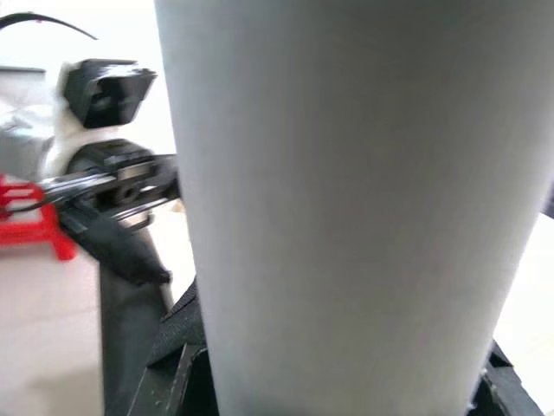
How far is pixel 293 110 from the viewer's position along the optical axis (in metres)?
0.04

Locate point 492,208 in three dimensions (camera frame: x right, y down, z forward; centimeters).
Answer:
(2.7, 0.0, 4.4)

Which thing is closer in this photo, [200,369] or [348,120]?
[348,120]

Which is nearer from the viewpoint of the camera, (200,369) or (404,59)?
(404,59)

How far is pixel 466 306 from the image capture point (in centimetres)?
5.1

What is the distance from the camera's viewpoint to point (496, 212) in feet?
0.15

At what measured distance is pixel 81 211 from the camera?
0.17 metres

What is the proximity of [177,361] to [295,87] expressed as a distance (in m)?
0.05

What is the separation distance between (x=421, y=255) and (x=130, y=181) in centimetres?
18.3

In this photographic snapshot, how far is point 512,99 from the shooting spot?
0.04 meters

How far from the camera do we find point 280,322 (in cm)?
5.2

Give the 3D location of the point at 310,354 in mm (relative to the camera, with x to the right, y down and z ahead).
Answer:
(5, 23, 54)

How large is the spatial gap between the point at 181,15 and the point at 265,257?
3.3 cm

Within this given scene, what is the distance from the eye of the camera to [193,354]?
0.208 ft

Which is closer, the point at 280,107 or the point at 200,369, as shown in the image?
the point at 280,107

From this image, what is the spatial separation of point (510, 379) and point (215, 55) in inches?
2.91

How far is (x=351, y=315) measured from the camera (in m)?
0.05

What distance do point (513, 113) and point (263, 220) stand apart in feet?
0.11

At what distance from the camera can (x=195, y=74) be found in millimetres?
44

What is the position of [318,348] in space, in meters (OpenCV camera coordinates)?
(0.006, 0.022, 0.053)

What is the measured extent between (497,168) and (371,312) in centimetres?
2.4
